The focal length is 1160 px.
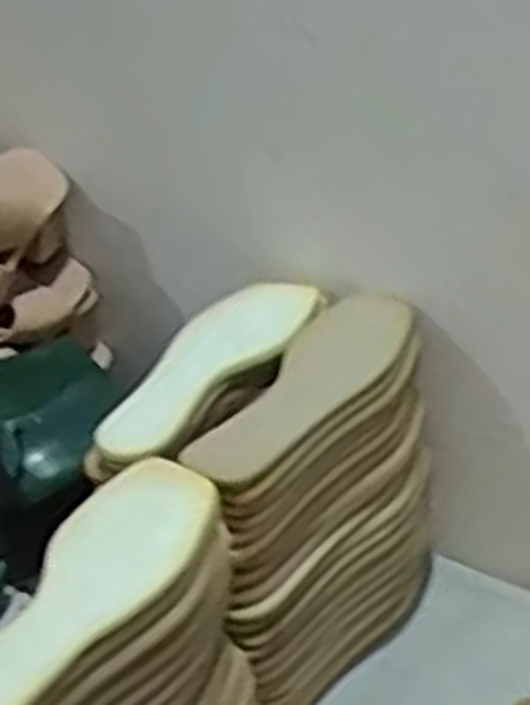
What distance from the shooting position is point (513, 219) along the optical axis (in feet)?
2.565

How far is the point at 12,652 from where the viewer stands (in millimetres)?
574

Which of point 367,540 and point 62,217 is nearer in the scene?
point 367,540

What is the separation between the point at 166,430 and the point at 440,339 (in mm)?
221

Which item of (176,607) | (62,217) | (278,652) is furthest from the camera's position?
(62,217)

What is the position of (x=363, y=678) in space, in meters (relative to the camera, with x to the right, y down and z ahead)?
(0.076, 0.250, 0.878)

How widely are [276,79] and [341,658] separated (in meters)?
0.438

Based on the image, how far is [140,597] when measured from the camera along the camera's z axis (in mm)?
616

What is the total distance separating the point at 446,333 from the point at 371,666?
264 millimetres

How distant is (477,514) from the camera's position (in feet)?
3.120

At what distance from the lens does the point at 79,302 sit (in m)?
1.100

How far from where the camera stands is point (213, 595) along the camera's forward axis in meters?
0.693

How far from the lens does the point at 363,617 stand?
888 millimetres

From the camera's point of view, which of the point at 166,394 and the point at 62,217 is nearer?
the point at 166,394

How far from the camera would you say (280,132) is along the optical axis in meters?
0.909

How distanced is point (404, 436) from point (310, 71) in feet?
0.913

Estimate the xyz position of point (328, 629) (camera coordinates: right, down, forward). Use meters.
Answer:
(0.047, 0.206, 0.854)

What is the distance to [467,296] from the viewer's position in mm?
843

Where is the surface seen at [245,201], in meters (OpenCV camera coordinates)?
(-0.016, -0.126, 0.980)

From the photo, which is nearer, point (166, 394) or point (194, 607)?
point (194, 607)

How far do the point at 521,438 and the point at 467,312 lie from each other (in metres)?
0.118

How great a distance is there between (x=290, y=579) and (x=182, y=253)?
35.5cm

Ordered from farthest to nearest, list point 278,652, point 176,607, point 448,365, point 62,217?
1. point 62,217
2. point 448,365
3. point 278,652
4. point 176,607
